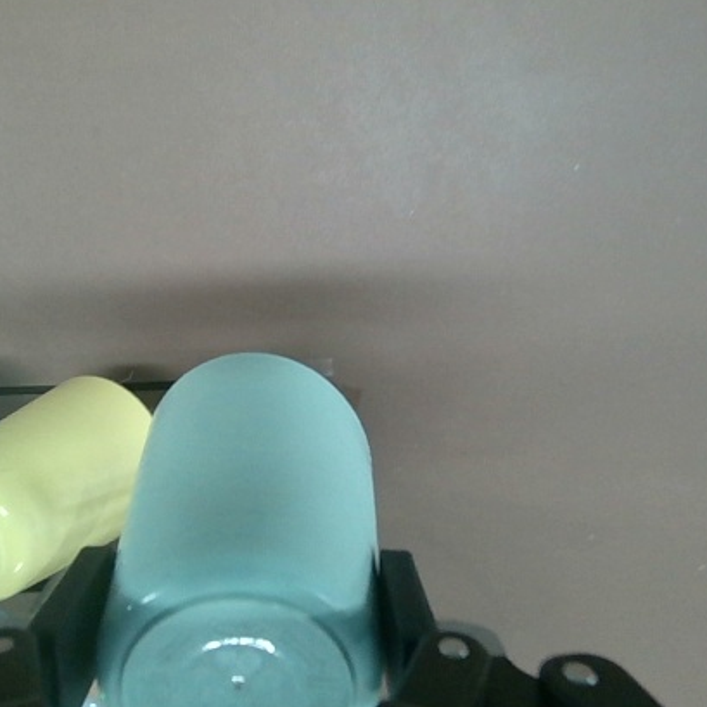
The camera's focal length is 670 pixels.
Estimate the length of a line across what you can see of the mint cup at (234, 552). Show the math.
Real size ~ 5.3 cm
Opposite edges: (120, 552), (375, 552)
Apparent size = 375 - 120 = 255 px
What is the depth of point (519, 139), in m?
0.350
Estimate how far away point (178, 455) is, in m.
0.154
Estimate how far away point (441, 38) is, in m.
0.343
